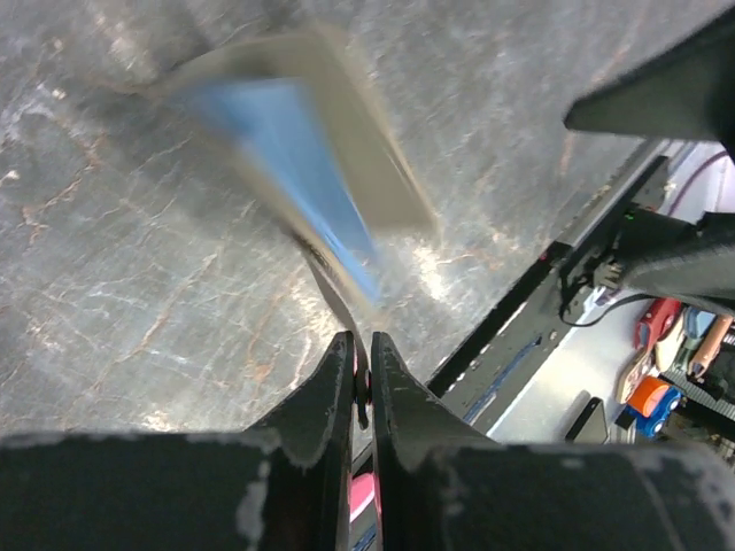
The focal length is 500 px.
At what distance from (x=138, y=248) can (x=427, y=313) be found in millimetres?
212

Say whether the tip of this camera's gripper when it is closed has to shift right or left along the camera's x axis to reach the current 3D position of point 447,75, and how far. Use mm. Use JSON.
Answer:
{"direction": "right", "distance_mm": 47}

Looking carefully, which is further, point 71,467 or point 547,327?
point 547,327

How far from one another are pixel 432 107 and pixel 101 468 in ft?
0.92

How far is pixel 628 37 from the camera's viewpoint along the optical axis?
1.313ft

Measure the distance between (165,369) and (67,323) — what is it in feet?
0.17

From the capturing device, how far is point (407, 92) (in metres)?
0.27

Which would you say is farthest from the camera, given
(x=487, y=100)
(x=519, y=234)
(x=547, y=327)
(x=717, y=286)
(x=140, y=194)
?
(x=547, y=327)

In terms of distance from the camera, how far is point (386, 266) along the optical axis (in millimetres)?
311

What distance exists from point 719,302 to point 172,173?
0.21 m

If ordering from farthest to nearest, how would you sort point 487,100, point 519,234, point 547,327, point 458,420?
point 547,327 > point 519,234 > point 487,100 > point 458,420

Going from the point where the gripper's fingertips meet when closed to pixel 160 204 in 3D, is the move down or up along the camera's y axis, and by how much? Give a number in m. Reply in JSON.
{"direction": "up", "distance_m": 0.048}

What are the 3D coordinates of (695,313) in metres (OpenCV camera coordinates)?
(0.501, 0.059, 0.752)

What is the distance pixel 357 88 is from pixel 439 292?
16.4 cm

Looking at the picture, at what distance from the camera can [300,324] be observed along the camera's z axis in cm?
28.1

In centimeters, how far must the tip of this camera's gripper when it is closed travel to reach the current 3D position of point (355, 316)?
16.1

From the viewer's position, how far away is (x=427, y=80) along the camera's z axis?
27.5 cm

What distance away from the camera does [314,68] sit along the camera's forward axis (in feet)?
0.74

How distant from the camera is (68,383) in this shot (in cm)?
20.7

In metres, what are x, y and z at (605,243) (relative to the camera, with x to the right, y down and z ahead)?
(0.243, -0.032, 0.505)

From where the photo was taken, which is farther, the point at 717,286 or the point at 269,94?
the point at 269,94

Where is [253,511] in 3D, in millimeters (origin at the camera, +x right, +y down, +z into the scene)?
(-7, 15, 30)

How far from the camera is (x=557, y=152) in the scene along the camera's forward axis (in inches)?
15.54

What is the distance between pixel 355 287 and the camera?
0.30m

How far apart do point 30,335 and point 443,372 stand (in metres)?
0.31

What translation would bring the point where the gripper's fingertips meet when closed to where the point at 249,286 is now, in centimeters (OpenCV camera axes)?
(-5.7, -1.4, 10.0)

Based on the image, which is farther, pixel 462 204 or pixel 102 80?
pixel 462 204
